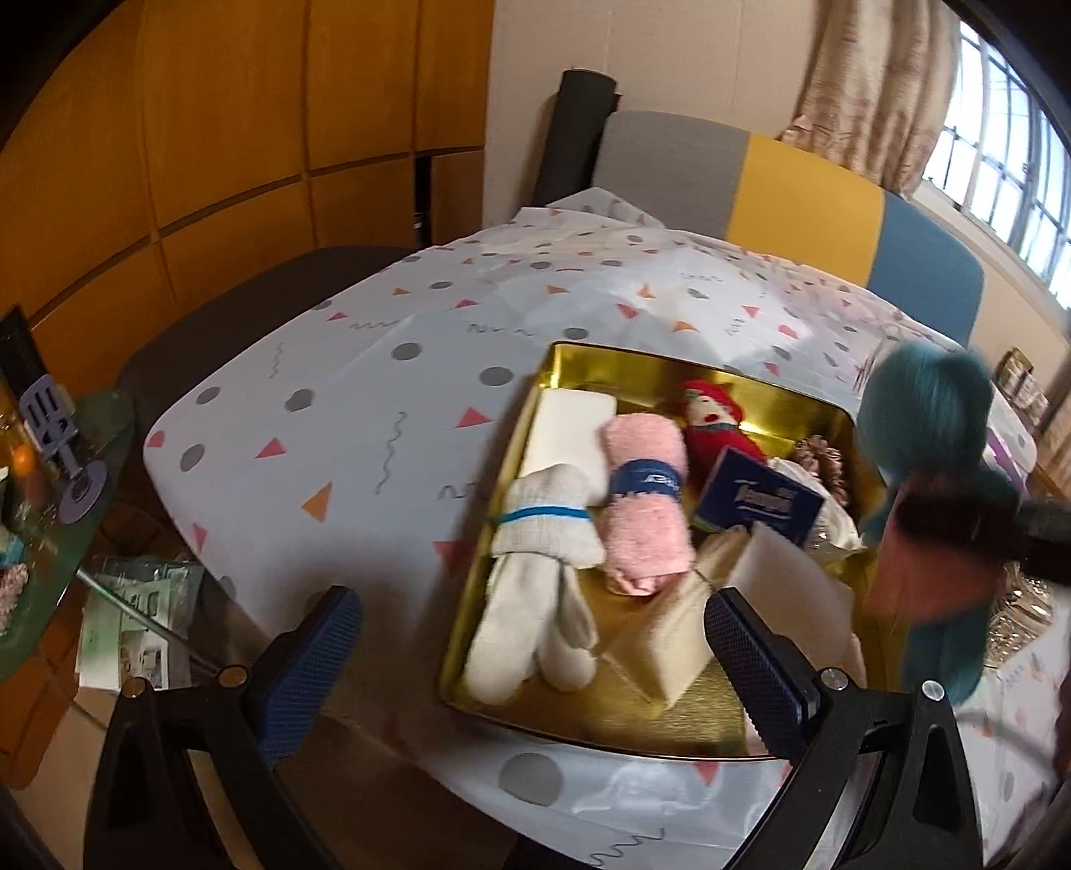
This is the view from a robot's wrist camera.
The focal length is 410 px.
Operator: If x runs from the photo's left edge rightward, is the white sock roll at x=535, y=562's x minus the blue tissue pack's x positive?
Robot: no
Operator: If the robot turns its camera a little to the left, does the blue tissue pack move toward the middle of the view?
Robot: no
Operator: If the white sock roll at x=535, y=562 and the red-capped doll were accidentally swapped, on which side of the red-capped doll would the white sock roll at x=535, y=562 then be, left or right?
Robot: right
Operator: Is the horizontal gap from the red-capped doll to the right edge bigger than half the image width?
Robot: no
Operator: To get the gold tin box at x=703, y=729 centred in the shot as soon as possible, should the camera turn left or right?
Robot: right
